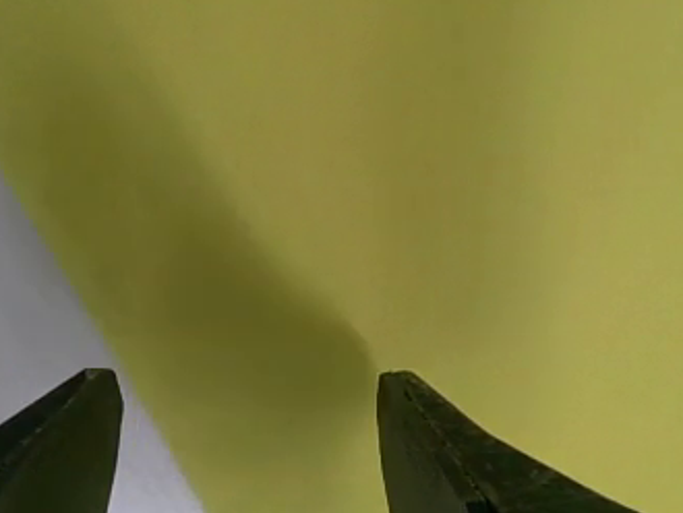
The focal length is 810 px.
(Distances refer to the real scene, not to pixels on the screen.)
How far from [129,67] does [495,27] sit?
3.02 inches

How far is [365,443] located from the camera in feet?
0.602

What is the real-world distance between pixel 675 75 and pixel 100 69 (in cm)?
12.4

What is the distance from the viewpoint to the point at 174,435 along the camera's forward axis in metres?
0.174

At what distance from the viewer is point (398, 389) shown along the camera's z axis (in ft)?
0.427

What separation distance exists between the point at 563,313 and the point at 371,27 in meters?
0.077

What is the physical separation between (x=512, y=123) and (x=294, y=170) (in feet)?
0.159

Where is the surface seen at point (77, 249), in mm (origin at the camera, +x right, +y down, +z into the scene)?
(-54, -1, 163)

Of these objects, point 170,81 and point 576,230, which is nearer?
point 170,81

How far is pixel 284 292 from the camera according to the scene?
0.174 meters

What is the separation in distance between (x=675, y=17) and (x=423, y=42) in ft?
0.188

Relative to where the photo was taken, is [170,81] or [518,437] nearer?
[170,81]

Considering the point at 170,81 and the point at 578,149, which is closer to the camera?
the point at 170,81

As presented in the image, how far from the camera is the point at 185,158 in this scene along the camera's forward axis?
6.51 inches

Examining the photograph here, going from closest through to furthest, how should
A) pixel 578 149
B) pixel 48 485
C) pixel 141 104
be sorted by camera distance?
pixel 48 485
pixel 141 104
pixel 578 149

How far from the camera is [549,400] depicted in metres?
0.192

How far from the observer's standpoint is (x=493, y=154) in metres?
0.180

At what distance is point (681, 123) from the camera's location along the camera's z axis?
18.9 centimetres

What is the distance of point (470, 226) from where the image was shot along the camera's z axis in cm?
18.1

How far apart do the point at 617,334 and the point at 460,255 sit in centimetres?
4.4

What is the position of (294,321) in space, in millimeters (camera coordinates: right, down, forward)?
(-10, 14, 176)

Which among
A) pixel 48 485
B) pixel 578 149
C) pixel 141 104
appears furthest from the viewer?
pixel 578 149

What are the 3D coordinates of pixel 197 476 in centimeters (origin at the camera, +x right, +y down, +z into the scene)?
(-3.2, 4.9, 17.7)
